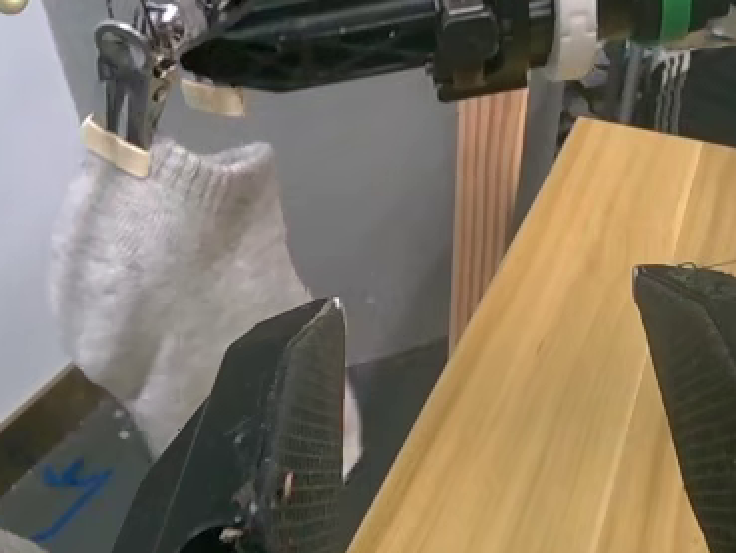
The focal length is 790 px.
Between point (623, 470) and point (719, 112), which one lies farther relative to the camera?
point (719, 112)

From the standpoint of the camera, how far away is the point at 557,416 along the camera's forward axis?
398 mm

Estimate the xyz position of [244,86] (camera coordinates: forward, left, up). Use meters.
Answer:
(0.211, 0.032, 0.051)

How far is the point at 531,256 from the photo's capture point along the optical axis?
1.640 feet

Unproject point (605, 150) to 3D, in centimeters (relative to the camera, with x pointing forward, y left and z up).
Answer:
(59.5, -18.9, 9.9)

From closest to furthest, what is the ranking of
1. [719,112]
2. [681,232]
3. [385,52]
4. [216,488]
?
[216,488] → [385,52] → [681,232] → [719,112]

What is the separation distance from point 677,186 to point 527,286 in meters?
0.165

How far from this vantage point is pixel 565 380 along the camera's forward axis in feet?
1.366

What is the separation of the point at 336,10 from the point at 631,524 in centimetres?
26.8

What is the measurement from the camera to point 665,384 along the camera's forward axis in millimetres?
96

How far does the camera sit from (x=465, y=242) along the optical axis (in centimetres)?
64.7

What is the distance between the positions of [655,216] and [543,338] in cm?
15.1

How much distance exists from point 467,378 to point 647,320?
1.062 feet

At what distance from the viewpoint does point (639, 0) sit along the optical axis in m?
0.203

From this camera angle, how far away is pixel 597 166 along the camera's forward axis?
57.8 cm

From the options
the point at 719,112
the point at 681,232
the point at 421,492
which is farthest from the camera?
the point at 719,112

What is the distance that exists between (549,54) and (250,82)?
8.4cm

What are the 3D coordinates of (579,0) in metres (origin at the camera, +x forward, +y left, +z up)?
(0.200, -0.056, 0.073)

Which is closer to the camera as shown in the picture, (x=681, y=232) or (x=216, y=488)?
(x=216, y=488)

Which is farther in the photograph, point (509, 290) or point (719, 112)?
point (719, 112)

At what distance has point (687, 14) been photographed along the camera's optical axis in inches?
7.90

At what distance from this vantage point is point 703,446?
81 millimetres
